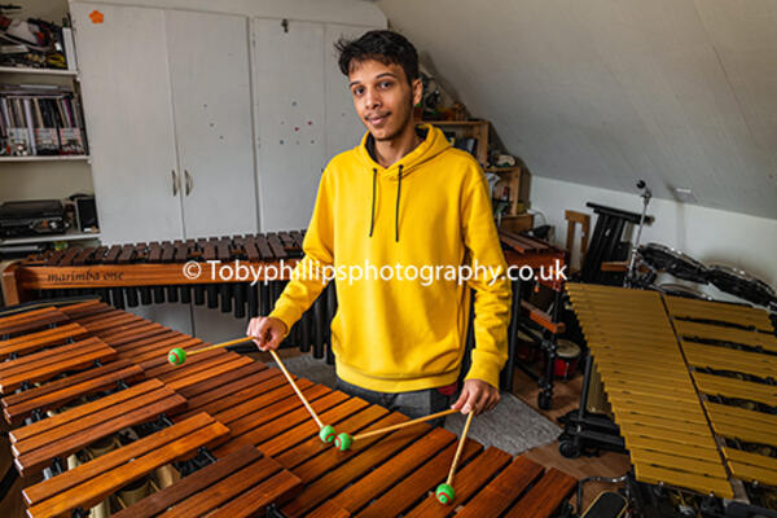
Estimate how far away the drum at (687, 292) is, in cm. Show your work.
Edges: (656, 288), (710, 296)
Actual size ~ 30.7 cm
Size in the image = sqrt((710 - 656)**2 + (296 - 288)**2) = 55 px
Focal length ~ 500 px
Depth = focal length * actual size / size in the image = 500 * 30.7 / 55 = 279.1 cm
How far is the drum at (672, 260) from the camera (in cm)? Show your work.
Edges: (637, 250), (707, 275)
Actual size ~ 41.5 cm
Size in the image = sqrt((707 - 637)**2 + (275 - 250)**2) = 74 px
Depth = focal length * actual size / size in the image = 500 * 41.5 / 74 = 280.4 cm
